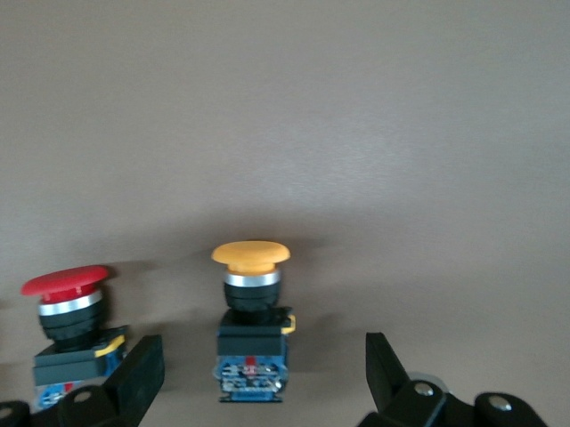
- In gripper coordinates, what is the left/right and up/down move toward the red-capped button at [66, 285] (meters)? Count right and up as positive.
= -0.101, 0.023
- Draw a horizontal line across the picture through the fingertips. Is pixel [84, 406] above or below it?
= Below.
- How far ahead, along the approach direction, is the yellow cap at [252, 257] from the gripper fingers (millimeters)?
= 13
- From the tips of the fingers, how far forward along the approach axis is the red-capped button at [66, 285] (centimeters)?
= 1.3
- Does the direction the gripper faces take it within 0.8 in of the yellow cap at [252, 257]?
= Nope.
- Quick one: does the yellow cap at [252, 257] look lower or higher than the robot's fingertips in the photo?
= Higher.
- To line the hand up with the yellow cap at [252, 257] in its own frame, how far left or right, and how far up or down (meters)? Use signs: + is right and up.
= -0.006, 0.037
